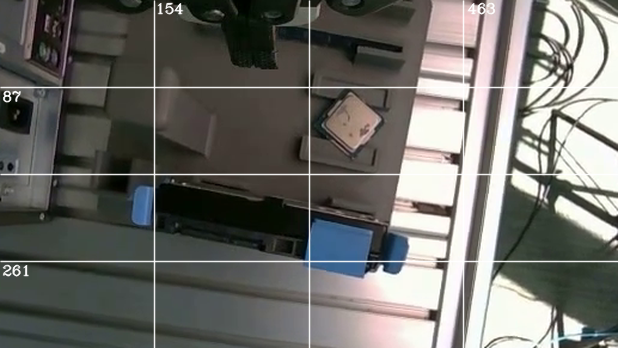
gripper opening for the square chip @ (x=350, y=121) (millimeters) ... 37
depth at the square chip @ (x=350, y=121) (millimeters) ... 335
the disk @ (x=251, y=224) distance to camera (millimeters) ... 203
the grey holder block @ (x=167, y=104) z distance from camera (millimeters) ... 216
